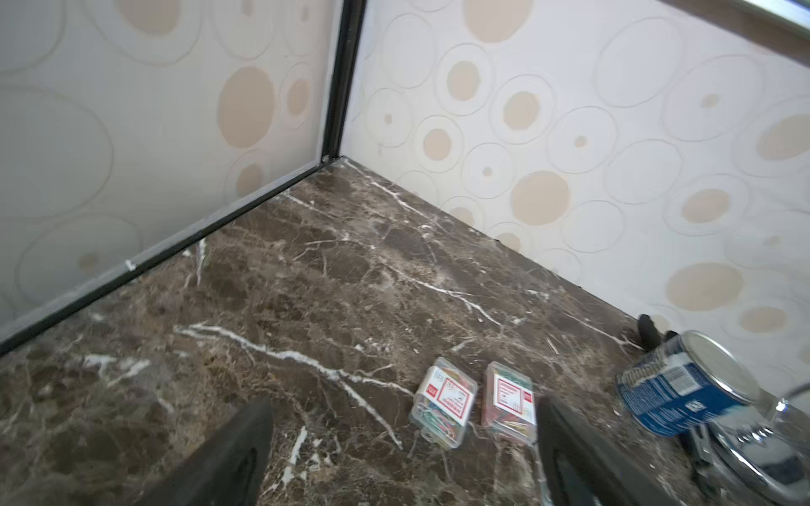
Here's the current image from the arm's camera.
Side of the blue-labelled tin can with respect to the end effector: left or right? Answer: Easy: right.
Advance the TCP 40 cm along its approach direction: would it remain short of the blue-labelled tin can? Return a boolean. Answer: false
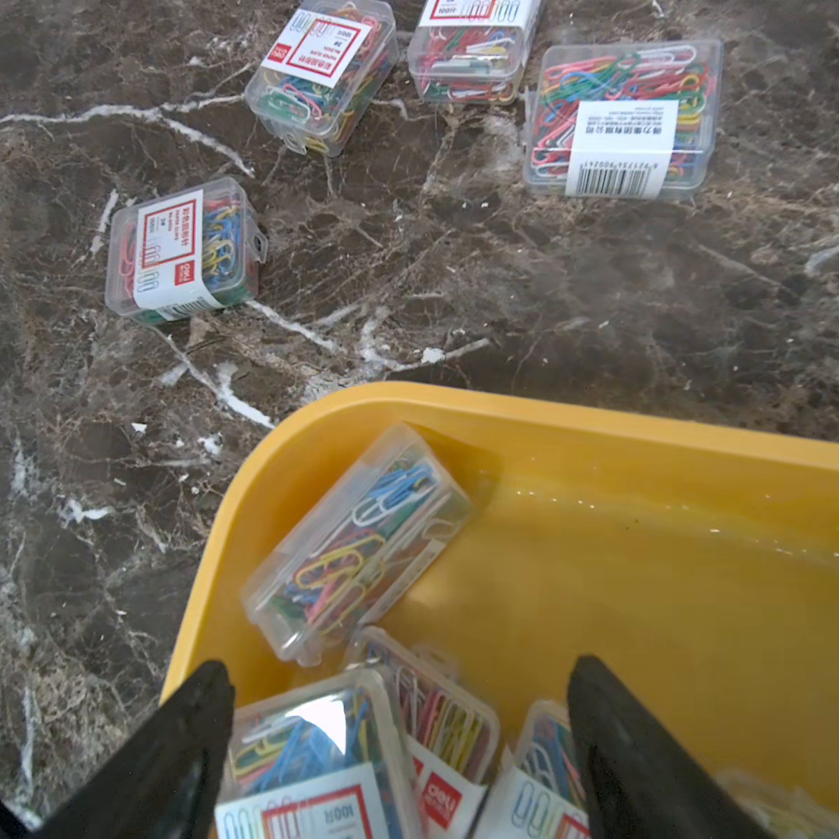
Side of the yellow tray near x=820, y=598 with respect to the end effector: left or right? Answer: Easy: right.
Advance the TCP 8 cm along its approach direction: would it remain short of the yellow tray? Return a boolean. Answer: false
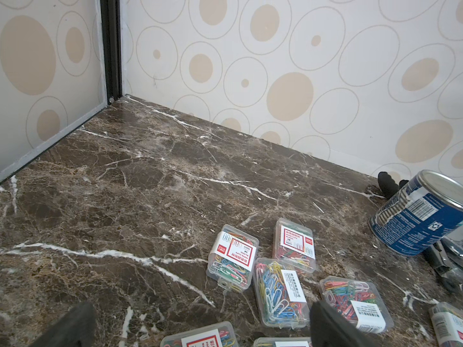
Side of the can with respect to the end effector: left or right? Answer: Easy: right.
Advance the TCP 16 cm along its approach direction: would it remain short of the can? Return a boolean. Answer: true
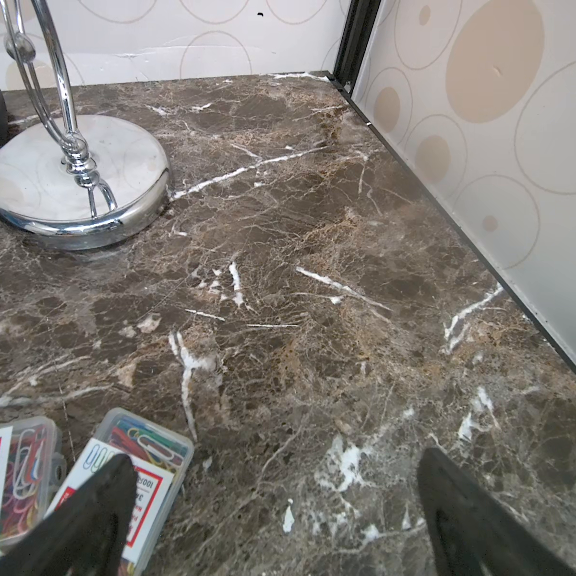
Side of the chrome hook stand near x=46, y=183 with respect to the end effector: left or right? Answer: Easy: left.
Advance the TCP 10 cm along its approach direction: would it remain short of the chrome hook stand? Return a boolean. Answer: true
